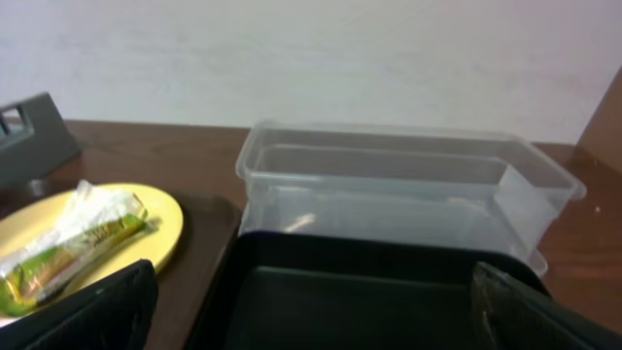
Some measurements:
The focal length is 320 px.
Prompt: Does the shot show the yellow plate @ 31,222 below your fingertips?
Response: No.

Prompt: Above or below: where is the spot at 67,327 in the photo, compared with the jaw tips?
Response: Below.

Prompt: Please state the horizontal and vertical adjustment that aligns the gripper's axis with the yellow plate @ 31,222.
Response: Left 294 millimeters, down 113 millimeters.

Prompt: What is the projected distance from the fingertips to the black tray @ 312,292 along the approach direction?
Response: 148 millimeters.

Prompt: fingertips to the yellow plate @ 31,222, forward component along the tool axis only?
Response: 205 millimeters.

